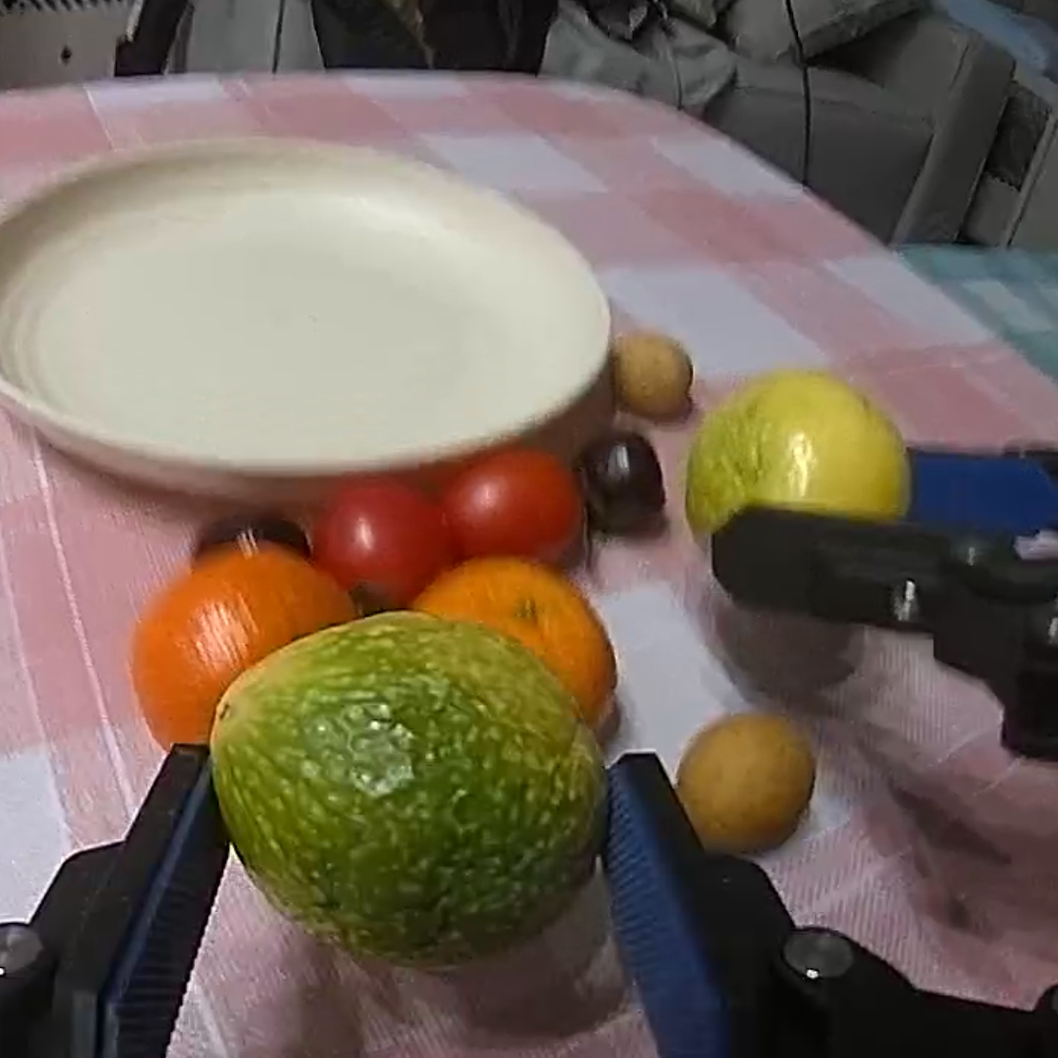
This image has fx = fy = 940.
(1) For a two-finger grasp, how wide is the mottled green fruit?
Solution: Close to 1.8 in.
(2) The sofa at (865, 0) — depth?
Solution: About 49.5 in from the camera.
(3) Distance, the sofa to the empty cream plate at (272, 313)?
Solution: It's about 59.0 in.
